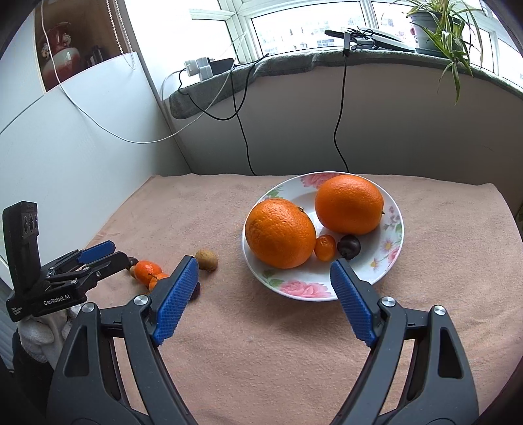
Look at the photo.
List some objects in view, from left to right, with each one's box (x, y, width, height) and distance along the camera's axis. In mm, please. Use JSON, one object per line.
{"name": "small orange tangerine", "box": [148, 273, 21, 18], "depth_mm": 206}
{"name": "white power adapter", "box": [184, 58, 29, 23], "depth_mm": 428}
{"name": "brown round nut", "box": [194, 249, 24, 22], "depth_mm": 228}
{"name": "white floral plate", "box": [242, 172, 162, 129], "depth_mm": 172}
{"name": "large orange fruit", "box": [245, 198, 71, 71], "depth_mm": 167}
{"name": "small orange tangerine", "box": [314, 234, 23, 28], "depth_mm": 191}
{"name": "large orange fruit", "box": [315, 175, 69, 60], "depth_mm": 181}
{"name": "dark purple round fruit", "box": [337, 235, 24, 26], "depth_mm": 185}

